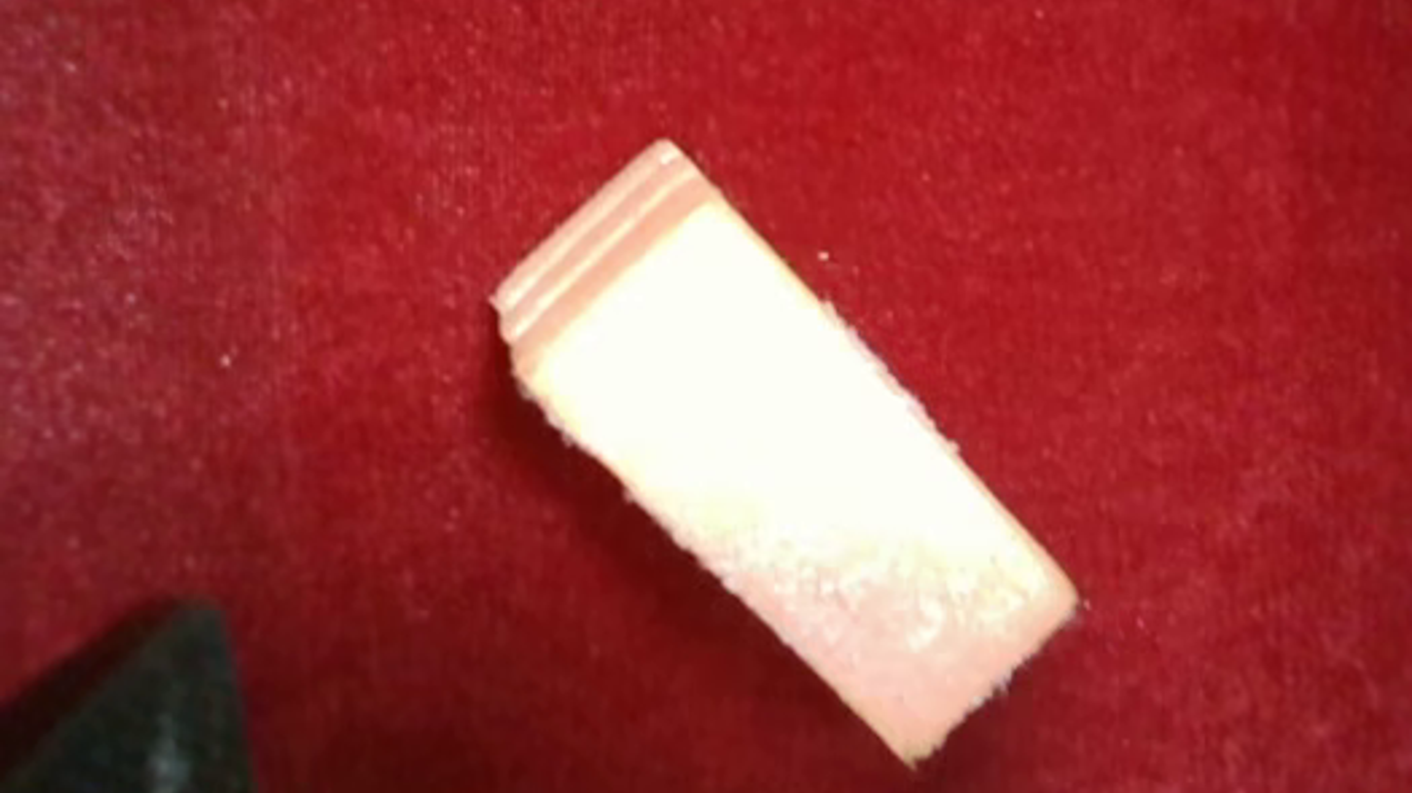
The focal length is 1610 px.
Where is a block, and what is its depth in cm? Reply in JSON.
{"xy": [673, 345], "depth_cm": 15.8}
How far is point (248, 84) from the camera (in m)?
0.176
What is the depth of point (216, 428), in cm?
18.3
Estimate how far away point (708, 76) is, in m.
0.188
